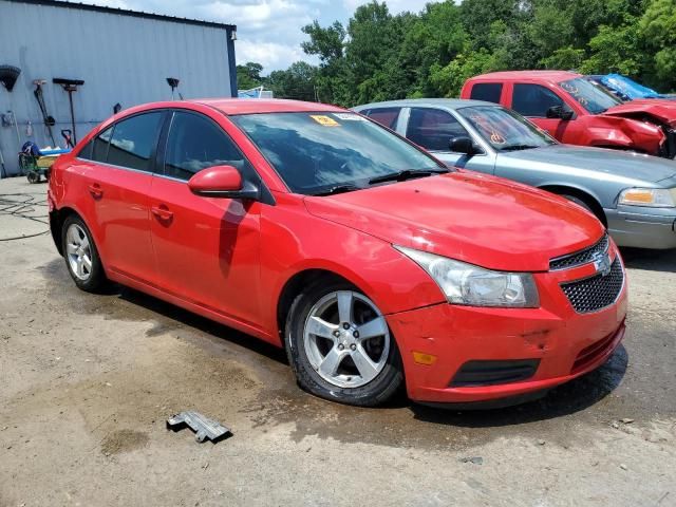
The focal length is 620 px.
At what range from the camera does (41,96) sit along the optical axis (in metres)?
16.9

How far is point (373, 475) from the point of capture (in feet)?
8.74

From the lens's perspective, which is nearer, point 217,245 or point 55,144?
point 217,245

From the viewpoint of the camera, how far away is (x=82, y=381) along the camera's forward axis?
3.69 metres

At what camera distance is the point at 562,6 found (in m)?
36.4

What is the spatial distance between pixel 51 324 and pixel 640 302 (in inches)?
177

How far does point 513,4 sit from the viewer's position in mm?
56844

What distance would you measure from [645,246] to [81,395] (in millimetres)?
4739

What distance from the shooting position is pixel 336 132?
414 cm

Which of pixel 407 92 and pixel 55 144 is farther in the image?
pixel 407 92

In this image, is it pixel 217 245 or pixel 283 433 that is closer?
pixel 283 433

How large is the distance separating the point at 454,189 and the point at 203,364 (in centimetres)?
188

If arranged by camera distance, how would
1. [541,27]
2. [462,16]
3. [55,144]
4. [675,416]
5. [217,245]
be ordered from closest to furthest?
1. [675,416]
2. [217,245]
3. [55,144]
4. [541,27]
5. [462,16]

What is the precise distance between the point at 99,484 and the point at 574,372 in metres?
2.24

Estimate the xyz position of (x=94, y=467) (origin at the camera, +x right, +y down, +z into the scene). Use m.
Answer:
(-1.10, 0.97, 2.81)

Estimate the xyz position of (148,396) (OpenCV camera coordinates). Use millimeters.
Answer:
(-1058, 799, 3471)

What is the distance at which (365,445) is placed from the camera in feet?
9.52

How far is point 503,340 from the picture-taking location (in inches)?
110

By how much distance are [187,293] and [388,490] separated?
80.9 inches

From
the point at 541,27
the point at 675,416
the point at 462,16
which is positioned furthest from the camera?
the point at 462,16

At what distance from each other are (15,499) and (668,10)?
30220mm

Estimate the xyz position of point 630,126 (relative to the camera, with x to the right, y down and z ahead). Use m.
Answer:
(3.59, -1.56, 7.64)

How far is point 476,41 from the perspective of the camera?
57.4 m
